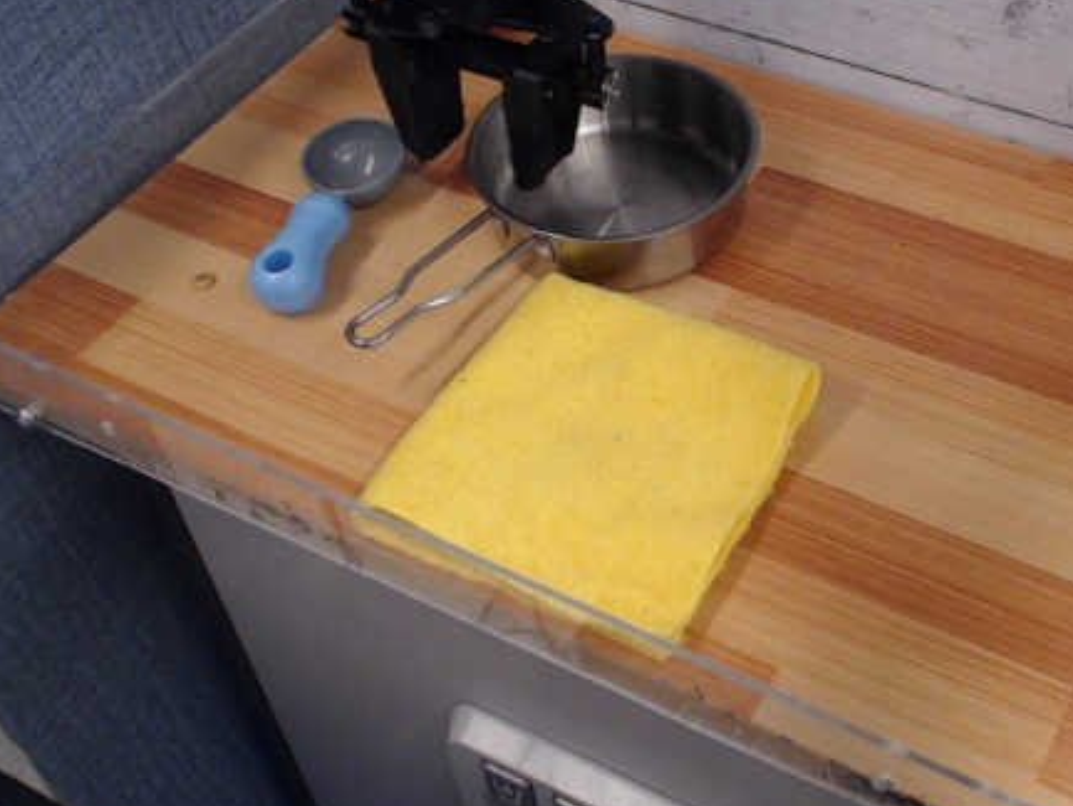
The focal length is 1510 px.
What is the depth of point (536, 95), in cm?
47.9
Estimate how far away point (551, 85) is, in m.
0.481
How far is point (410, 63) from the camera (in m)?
0.504
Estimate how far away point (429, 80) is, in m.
0.518
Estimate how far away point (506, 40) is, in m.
0.494
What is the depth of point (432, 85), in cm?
52.0
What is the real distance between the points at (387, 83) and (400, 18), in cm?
2.3
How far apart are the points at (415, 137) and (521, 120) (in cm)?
5.2
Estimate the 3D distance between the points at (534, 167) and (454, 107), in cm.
5.5
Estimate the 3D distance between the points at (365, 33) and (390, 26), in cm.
0.9
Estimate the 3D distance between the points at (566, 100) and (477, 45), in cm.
3.4
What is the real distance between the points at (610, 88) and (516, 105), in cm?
3.1
